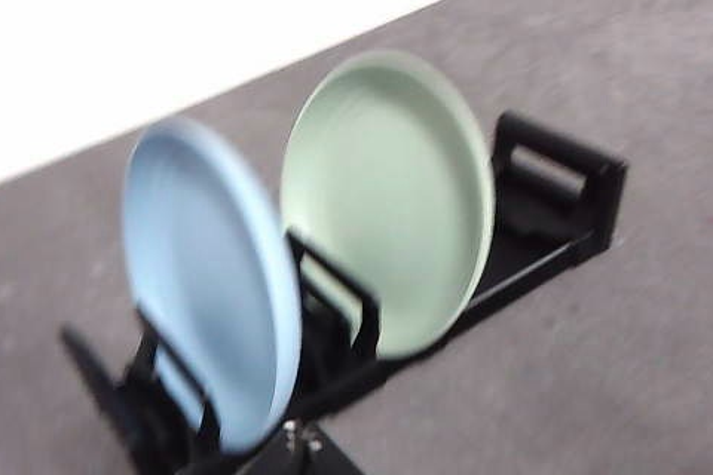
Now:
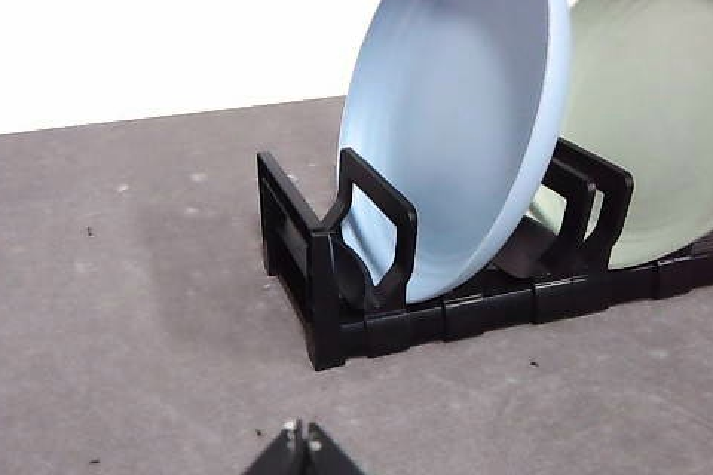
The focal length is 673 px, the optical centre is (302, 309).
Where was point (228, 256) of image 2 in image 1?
[57, 399]
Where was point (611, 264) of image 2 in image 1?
[379, 357]
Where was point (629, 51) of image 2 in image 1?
[360, 146]
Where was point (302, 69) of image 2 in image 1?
[78, 115]
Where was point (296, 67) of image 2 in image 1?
[71, 115]
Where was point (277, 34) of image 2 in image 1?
[41, 91]
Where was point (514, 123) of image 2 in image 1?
[269, 304]
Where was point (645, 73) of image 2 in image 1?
[376, 169]
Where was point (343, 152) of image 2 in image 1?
[136, 301]
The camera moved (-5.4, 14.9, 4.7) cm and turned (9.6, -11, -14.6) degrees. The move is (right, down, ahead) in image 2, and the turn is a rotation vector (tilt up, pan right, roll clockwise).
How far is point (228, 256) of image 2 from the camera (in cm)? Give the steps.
Match in image 1: (57, 399)
Lens distortion: small
Corrected for the turn = (57, 399) rotated by (-9.6, 11, 14.6) degrees = (161, 460)
Parallax in y = 460 - 256 = 204 px
Pixels from centre = 460 - 309 = 151 px
Depth = (focal length * move down - pixels from centre * move ahead) / parallax = (673 * 14.9 - 151 * 4.7) / 204 = (10027.7 - 709.7) / 204 = 9318 / 204 = 45.7 cm
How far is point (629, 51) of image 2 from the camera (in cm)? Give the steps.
Match in image 1: (360, 146)
Lens distortion: small
Corrected for the turn = (360, 146) rotated by (-9.6, 11, 14.6) degrees = (516, 293)
Parallax in y = 293 - 51 = 242 px
Pixels from centre = 293 - 309 = -16 px
Depth = (focal length * move down - pixels from centre * move ahead) / parallax = (673 * 14.9 - (-16) * 4.7) / 242 = (10027.7 - (-75.2)) / 242 = 10102.9 / 242 = 41.7 cm
